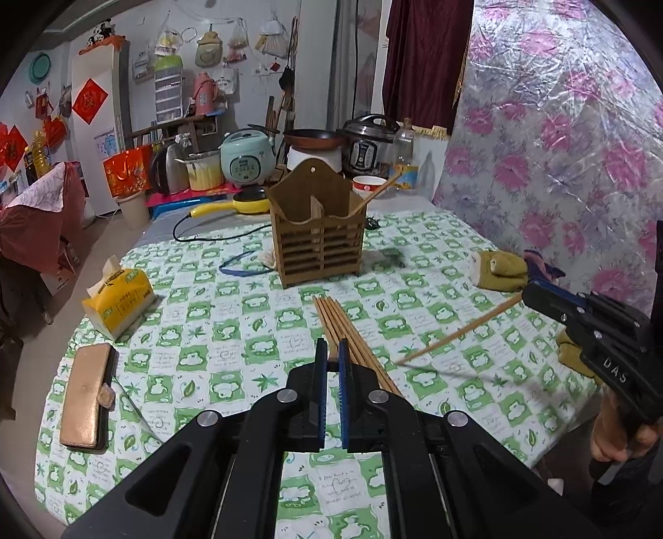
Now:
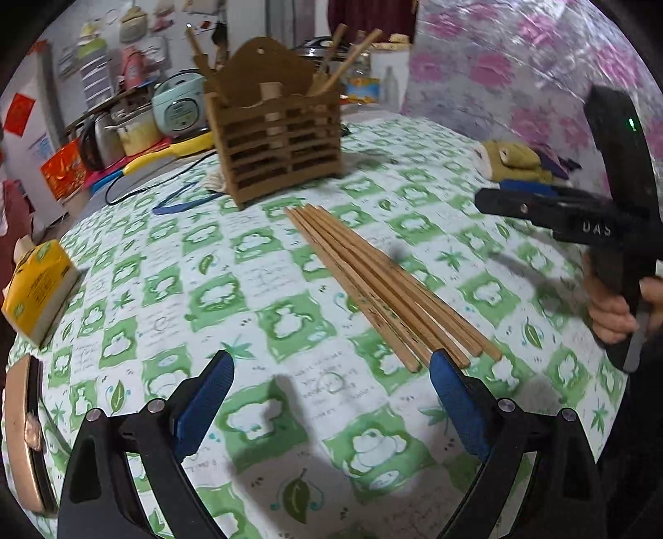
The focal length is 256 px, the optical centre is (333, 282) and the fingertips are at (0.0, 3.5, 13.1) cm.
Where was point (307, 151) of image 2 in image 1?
[335, 256]
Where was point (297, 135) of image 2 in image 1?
[330, 245]
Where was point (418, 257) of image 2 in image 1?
[387, 347]
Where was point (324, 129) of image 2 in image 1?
[351, 241]
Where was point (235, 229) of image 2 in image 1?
[279, 304]
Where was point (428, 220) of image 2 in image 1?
[405, 322]
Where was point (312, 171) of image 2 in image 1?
[338, 269]
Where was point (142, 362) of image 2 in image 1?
[210, 373]
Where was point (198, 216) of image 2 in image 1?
[254, 285]
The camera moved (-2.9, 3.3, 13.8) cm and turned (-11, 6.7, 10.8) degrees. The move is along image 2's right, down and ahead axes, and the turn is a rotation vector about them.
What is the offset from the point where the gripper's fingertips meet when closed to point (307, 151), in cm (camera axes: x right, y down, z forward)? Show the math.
Match in image 1: (335, 256)
Lens distortion: too large to triangulate
Depth: about 27.0 cm
Right of the camera: about -3.0 cm
Down from the camera: about -15.3 cm
From the fingertips = (right, down, depth) - fingertips = (-3.0, -15.3, 27.0) - (0.0, 3.5, 13.1) = (-3.0, -18.8, 13.9) cm
Between the fingers? no
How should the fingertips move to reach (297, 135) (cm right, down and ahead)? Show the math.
Match in image 1: (330, 245)
Lens distortion: too large to triangulate
Depth: about 24.6 cm
Right of the camera: about -3.9 cm
Down from the camera: about -16.2 cm
From the fingertips = (right, down, depth) - fingertips = (-3.9, -16.2, 24.6) - (0.0, 3.5, 13.1) = (-3.9, -19.7, 11.5) cm
Between the fingers? no
